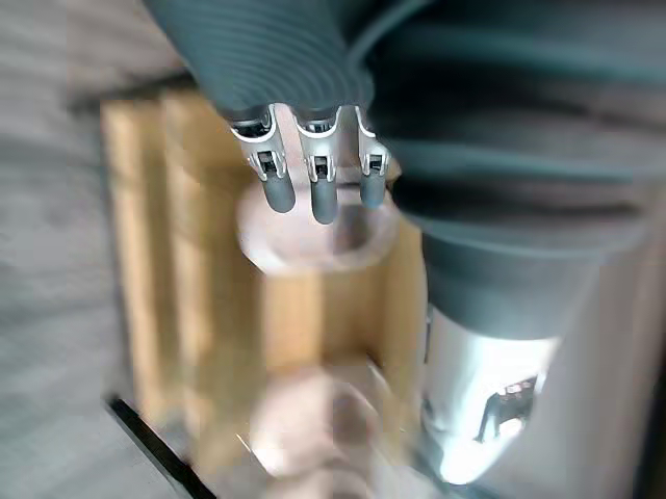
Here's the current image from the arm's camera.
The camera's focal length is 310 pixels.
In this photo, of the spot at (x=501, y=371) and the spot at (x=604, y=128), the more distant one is the spot at (x=501, y=371).
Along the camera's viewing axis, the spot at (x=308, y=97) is 73 mm out.
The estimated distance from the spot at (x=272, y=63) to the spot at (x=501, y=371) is 125 mm.
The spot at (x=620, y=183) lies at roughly 77 mm from the camera.
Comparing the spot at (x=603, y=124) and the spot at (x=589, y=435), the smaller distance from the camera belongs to the spot at (x=603, y=124).
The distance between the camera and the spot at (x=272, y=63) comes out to 60 mm.
